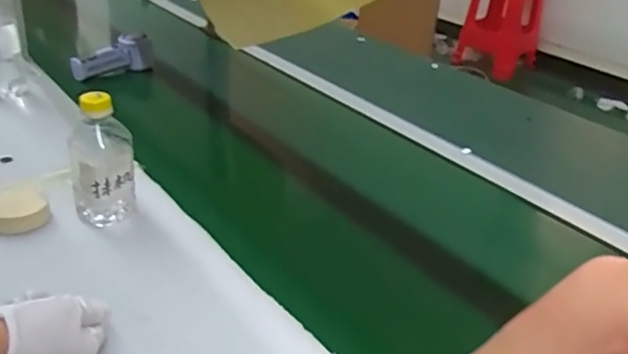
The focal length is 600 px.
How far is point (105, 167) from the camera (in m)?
0.635
